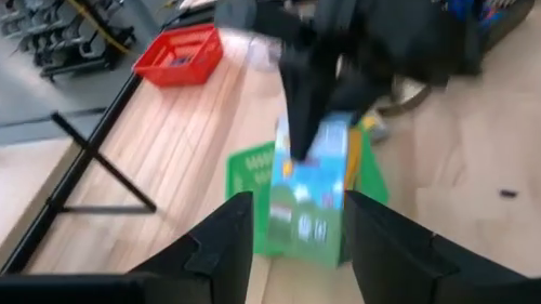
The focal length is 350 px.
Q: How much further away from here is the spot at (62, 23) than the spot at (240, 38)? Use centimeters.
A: 202.3 centimeters
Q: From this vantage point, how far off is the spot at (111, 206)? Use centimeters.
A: 51.2 centimeters
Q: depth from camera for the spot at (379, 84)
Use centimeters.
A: 24.2 centimeters
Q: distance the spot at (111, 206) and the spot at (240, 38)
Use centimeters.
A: 38.9 centimeters
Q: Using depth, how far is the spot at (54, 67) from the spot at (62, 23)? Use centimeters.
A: 66.6 centimeters
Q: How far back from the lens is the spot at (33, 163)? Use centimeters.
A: 37.3 centimeters
